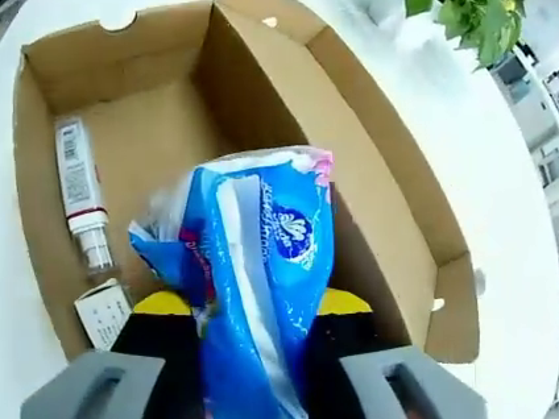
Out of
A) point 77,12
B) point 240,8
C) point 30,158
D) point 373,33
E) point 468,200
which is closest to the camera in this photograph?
point 30,158

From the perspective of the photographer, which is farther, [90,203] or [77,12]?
[77,12]

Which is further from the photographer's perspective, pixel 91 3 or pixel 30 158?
pixel 91 3

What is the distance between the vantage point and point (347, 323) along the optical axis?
83mm

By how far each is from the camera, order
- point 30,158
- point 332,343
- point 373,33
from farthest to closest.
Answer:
point 373,33 → point 30,158 → point 332,343

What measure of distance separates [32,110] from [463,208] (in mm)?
477

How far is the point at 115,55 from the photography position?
0.512 feet

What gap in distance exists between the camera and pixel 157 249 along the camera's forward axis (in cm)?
9.6

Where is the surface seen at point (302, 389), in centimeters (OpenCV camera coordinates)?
(0.8, 5.6, 7.3)

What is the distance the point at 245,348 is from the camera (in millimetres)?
71

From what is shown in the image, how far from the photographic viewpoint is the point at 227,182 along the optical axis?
0.283 ft

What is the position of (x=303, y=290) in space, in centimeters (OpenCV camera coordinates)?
(0.8, 2.5, 8.3)

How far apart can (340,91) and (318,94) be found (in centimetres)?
7.7

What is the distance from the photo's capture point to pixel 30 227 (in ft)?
0.298

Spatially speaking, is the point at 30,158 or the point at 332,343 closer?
the point at 332,343

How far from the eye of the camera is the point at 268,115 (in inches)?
6.76

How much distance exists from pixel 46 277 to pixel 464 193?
46.0 cm

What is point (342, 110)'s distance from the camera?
239mm

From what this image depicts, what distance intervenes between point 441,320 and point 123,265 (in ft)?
0.766

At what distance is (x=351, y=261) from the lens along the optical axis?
0.505 feet

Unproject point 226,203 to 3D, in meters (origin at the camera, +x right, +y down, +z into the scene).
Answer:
(-0.016, -0.002, 0.083)

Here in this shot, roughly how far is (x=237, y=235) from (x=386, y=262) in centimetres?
10.8

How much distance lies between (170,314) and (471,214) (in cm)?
40.8
